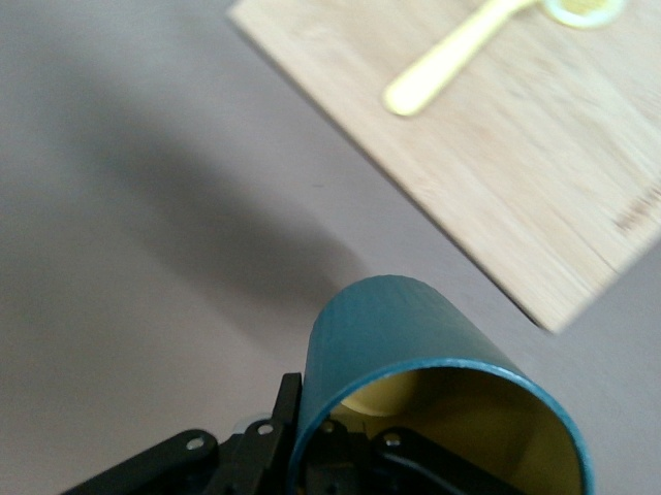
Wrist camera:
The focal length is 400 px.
point (106, 406) camera depth (centimeters): 31.0
point (515, 65) depth (centimeters): 27.7
true distance point (365, 43) to point (488, 197) (centimeters): 13.8
direct distance point (226, 433)–point (515, 65) (centimeters): 34.4
